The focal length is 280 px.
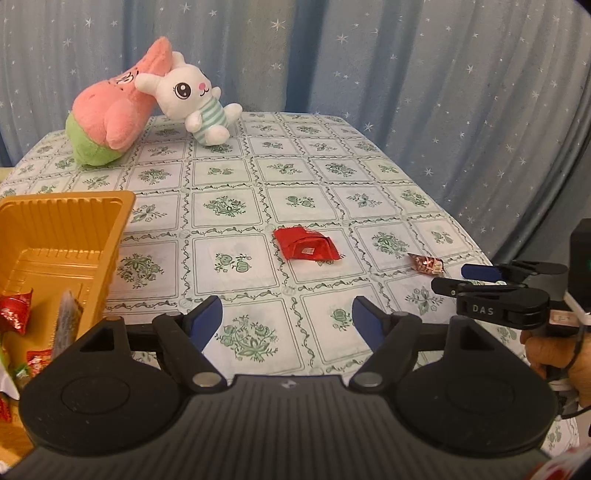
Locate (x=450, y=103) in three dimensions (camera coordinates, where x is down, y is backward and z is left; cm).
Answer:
(-38.4, -64.4, -48.0)

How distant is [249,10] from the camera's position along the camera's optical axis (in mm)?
475

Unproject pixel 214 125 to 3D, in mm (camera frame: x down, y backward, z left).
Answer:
(-181, -425, 123)

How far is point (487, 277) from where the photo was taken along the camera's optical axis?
0.789 feet

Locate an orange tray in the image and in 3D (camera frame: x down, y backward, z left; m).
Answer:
[67, 236], at (0.004, -0.238, 0.250)

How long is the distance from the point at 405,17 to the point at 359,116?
13.48 inches

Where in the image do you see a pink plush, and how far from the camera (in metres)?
(111, 118), 0.306 metres

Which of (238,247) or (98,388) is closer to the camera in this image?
(98,388)

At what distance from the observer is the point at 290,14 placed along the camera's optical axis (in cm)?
46.4

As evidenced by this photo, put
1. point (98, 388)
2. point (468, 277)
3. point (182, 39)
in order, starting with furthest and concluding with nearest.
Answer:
point (182, 39) → point (468, 277) → point (98, 388)

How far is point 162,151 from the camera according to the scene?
0.43 metres

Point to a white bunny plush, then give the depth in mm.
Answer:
(192, 100), 384 mm

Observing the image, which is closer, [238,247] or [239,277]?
[239,277]

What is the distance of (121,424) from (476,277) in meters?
0.32

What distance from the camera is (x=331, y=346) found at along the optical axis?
0.23m

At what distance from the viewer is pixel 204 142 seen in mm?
437

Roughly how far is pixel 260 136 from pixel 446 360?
507mm

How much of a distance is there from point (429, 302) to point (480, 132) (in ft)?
2.75

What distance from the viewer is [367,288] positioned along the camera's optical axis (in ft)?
0.92

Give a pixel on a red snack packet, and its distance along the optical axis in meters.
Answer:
(306,247), 0.293 meters

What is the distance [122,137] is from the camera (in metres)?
0.31
